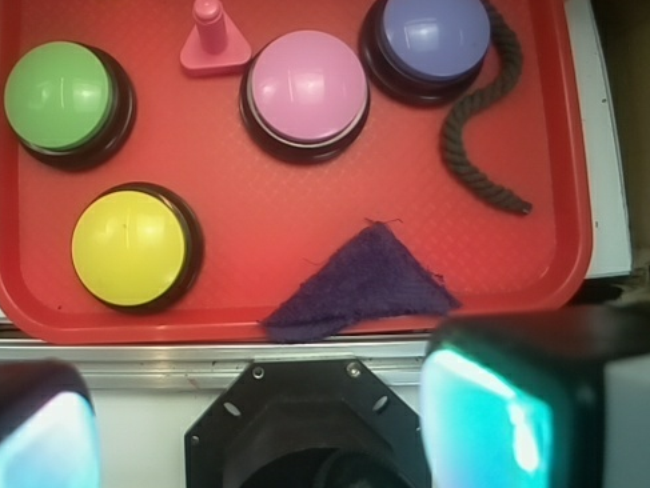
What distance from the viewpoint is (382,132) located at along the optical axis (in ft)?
0.995

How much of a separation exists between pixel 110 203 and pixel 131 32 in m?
0.130

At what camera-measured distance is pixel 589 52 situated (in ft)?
1.106

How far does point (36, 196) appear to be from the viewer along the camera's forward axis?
10.72 inches

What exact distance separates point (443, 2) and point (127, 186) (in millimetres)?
232

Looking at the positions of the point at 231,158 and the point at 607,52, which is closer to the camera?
the point at 231,158

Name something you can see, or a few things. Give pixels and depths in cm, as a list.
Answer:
- small pink ribbed toy bolt (212, 40): 26.1 cm
- pale-pink dome button (307, 88): 26.6 cm
- red plastic tray (22, 264): 26.9 cm

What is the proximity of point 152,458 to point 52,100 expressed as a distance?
23.8 cm

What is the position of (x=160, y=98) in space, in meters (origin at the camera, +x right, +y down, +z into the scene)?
(-0.111, -0.100, 0.286)

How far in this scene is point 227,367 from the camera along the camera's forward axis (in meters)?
0.283

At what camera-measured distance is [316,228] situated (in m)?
0.295

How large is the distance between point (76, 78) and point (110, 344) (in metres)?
0.172

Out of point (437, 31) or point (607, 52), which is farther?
point (607, 52)

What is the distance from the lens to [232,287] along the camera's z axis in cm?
28.7

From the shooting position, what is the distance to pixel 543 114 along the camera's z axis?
32.1 cm

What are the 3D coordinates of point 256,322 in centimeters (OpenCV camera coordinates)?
(-4.3, 5.1, 28.3)

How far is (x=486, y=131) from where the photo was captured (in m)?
0.313
